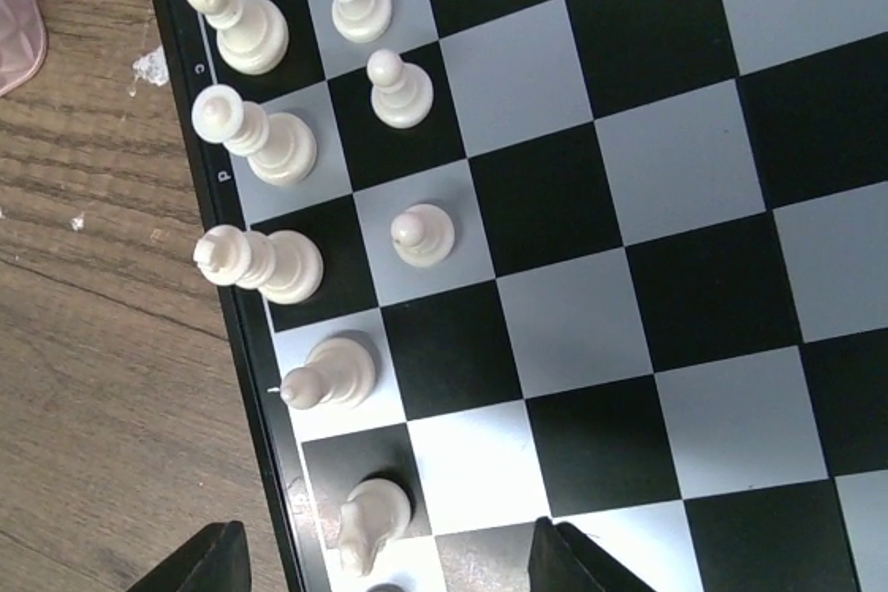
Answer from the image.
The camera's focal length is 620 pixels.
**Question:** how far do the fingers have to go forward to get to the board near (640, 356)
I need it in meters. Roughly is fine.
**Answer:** 0.06 meters

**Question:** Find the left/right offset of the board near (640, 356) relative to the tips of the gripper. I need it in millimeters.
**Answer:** right: 61 millimeters

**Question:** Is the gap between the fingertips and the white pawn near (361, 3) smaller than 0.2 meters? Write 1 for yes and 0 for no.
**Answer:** 1

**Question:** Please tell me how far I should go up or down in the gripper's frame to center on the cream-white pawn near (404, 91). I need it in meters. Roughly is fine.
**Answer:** up: 0.06 meters

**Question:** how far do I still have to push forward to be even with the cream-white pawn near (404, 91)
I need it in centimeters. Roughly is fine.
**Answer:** 9 centimeters

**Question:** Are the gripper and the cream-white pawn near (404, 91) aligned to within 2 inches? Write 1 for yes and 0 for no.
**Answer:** 0

